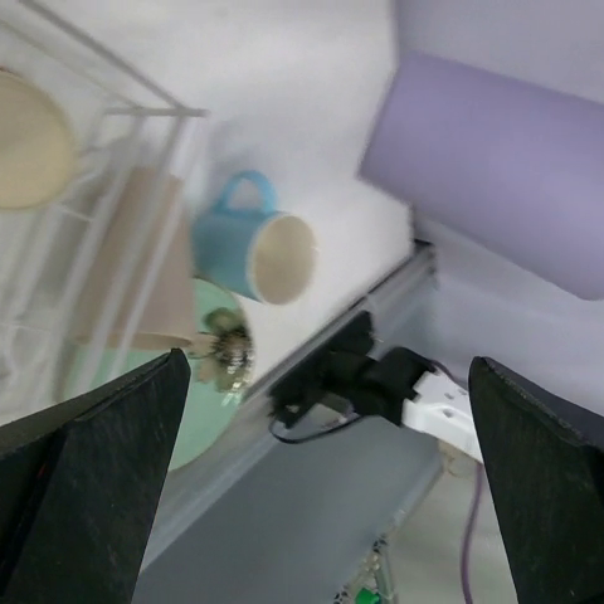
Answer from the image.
Is it the mint-green plate or the cup at x=252, y=251 that's farther from the camera?
[a] the cup [b] the mint-green plate
b

